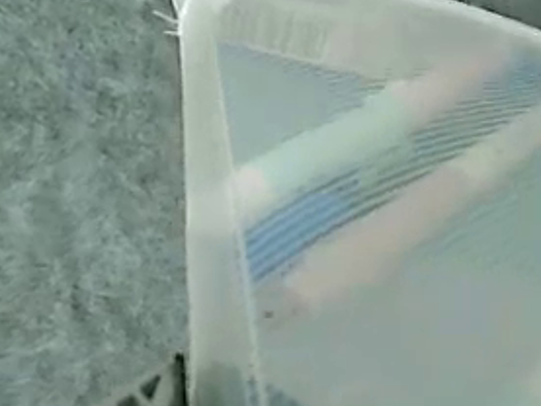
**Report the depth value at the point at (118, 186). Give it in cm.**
25.5 centimeters.

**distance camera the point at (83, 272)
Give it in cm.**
25.5 centimeters.

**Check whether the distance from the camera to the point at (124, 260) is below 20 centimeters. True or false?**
False.

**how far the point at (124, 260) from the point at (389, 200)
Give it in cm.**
7.9 centimeters.

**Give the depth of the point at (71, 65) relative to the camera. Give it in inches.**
9.8 inches.

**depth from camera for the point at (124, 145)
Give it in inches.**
10.0 inches.

